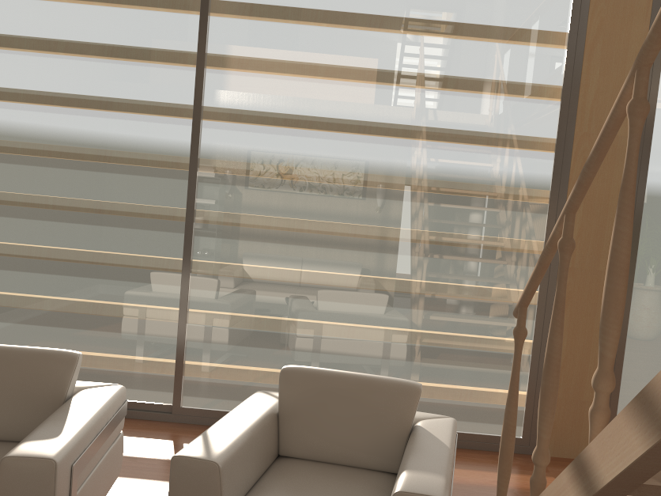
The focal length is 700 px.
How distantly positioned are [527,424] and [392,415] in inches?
72.0

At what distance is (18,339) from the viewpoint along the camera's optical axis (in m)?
4.32

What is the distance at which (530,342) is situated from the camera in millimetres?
4187

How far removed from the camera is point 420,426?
8.94 ft

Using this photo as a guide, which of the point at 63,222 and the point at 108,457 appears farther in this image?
the point at 63,222

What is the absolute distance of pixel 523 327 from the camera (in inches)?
97.5

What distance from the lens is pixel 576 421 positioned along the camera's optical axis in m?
4.20

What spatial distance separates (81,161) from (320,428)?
7.90 feet

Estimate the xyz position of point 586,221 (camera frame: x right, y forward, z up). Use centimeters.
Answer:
(152, 413, 15)

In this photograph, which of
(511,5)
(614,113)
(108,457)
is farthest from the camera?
(511,5)

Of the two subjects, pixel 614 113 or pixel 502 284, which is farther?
pixel 502 284

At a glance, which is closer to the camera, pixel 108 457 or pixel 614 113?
pixel 614 113

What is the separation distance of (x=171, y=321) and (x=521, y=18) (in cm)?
274

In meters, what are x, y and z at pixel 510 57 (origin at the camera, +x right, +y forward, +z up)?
(1.05, 4.09, 1.11)

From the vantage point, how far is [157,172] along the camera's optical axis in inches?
166

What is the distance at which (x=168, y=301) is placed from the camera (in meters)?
4.27

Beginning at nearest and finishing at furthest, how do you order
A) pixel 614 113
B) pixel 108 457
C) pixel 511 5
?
pixel 614 113 < pixel 108 457 < pixel 511 5

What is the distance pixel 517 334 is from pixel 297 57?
7.70ft

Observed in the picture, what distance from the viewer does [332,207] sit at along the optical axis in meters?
4.18

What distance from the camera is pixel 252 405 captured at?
9.24 feet

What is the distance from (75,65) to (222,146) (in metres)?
0.98

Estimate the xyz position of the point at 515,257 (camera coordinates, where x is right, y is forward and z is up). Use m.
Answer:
(1.10, 4.16, -0.06)

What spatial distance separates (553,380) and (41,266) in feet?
10.8
